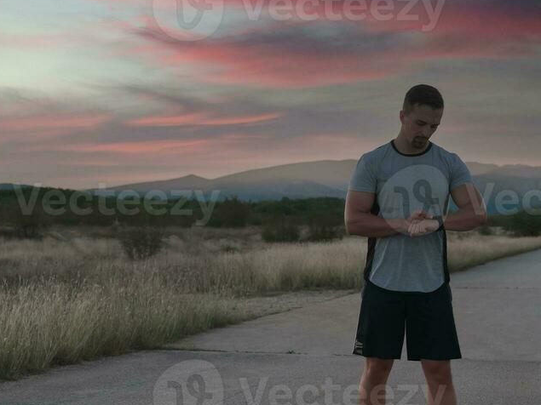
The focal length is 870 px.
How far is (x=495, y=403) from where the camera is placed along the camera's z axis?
7.10 m

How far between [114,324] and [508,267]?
2052 centimetres

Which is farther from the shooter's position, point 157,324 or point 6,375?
point 157,324

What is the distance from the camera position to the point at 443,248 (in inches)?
190

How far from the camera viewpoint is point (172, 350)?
10216mm

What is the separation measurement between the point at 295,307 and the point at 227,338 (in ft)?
14.6

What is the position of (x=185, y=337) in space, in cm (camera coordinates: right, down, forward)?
(-112, 178, 1145)

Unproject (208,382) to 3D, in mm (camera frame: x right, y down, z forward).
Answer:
(-578, 1676, 8060)

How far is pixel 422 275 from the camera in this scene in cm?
473

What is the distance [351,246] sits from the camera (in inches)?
1104

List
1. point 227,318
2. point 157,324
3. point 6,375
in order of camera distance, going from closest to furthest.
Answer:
point 6,375, point 157,324, point 227,318

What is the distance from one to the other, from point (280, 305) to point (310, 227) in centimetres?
3523

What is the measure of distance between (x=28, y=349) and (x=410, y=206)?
17.9ft

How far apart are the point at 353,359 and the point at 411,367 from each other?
2.33 ft

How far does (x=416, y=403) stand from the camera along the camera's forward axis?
707 centimetres

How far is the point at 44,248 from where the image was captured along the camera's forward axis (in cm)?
3644

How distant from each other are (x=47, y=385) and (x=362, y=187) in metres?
4.51

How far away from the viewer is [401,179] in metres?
4.79

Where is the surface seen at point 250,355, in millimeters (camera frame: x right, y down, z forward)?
(-232, 1735, 9850)

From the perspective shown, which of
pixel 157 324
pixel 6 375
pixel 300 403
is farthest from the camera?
pixel 157 324

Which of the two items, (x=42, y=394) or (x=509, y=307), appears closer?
(x=42, y=394)

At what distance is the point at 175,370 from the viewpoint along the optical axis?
8.78 metres

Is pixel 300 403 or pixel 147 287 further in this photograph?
pixel 147 287
